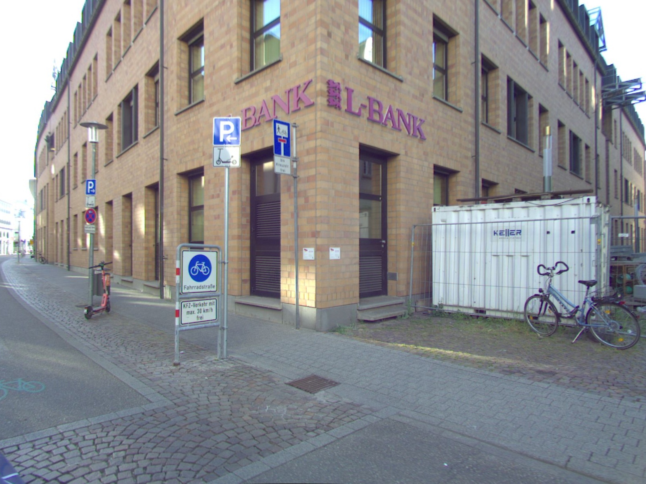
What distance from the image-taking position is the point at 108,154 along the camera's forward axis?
1806cm

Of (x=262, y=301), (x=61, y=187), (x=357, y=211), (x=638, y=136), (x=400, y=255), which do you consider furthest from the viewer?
(x=638, y=136)

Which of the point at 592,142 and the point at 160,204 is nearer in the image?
the point at 160,204

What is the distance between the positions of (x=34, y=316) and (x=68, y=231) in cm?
2130

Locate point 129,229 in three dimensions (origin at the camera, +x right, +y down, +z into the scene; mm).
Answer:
(-7834, -486, 15801)

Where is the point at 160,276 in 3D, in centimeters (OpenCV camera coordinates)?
(-549, 115, 1326)

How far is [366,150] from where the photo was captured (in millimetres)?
8848

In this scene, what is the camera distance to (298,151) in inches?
298

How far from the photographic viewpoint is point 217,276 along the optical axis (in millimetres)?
5716

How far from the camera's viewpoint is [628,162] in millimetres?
37617

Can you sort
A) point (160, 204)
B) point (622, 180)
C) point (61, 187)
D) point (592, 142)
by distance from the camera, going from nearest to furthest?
point (160, 204), point (592, 142), point (61, 187), point (622, 180)

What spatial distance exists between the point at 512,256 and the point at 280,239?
15.3 ft

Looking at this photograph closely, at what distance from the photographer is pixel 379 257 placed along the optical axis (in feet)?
30.0

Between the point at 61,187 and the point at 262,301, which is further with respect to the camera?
the point at 61,187

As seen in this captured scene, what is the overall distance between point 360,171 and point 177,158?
5.72m

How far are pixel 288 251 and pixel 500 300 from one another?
14.4 ft

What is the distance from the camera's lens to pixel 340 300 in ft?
24.7

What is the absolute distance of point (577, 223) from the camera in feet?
24.8

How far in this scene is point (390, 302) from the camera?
28.5ft

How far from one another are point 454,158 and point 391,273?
153 inches

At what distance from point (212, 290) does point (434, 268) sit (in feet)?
20.5

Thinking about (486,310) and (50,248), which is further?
(50,248)

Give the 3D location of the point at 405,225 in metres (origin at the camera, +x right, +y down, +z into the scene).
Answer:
(1.85, -0.37, 9.25)
